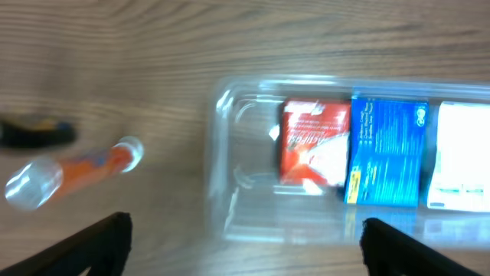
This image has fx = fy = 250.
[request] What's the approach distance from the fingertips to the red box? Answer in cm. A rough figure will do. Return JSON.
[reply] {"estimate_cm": 16}
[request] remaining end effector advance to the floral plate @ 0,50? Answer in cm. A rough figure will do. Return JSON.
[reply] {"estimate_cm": null}
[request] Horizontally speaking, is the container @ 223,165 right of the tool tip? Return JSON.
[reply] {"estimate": false}
